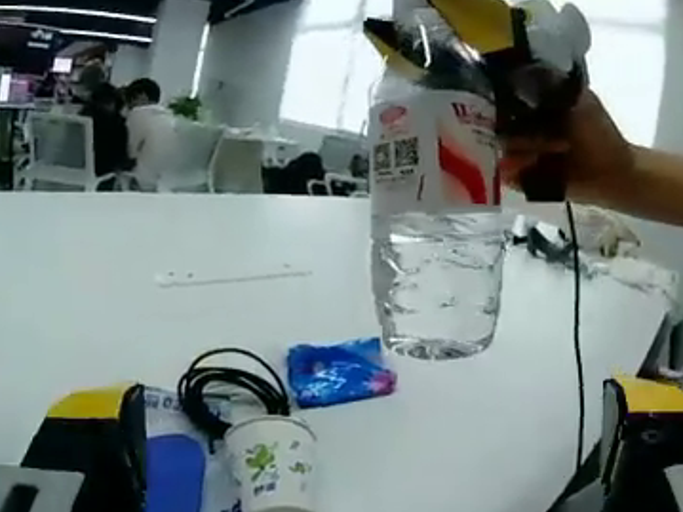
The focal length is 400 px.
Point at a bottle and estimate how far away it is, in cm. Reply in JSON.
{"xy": [432, 170], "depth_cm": 15.2}
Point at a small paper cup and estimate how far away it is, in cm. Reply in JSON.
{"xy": [273, 450], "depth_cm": 25.3}
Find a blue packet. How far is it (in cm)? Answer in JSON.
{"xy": [335, 374], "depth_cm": 43.5}
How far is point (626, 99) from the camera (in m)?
2.065
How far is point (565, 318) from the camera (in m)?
0.750
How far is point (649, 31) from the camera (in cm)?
187.9
